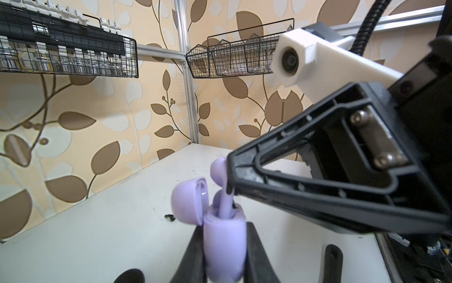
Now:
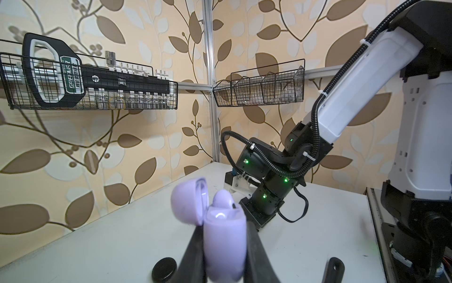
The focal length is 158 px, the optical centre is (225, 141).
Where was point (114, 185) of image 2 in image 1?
[61, 178]
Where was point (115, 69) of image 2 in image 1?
[24, 6]
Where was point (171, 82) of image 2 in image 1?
[125, 38]
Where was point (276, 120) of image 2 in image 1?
[260, 94]
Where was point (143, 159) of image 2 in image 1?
[100, 144]
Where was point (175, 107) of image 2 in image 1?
[135, 75]
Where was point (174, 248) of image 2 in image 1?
[142, 253]
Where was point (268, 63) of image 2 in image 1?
[251, 25]
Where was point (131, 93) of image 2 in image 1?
[61, 48]
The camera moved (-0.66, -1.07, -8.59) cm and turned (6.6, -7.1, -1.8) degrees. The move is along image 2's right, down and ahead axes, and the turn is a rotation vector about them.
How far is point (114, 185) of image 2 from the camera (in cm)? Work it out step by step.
In image 1: (61, 178)
Lens distortion: small
Without the rotation = (61, 178) rotated by (-6.6, 7.1, 1.8) degrees = (92, 188)
Shift in x = 92 - 114 = -22 px
Pixels from centre = 92 - 225 = -133 px
Depth = (focal length × move right - pixels from centre × move ahead) / shift = (158 × (-0.66) - (-133) × (-8.59)) / (-22) = (-104.28 - 1142.47) / (-22) = -1246.75 / (-22) = 56.7 cm
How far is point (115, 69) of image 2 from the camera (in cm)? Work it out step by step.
In image 1: (24, 6)
Lens distortion: small, but non-square pixels can throw off triangulation
Depth by eye ≈ 41.1 cm
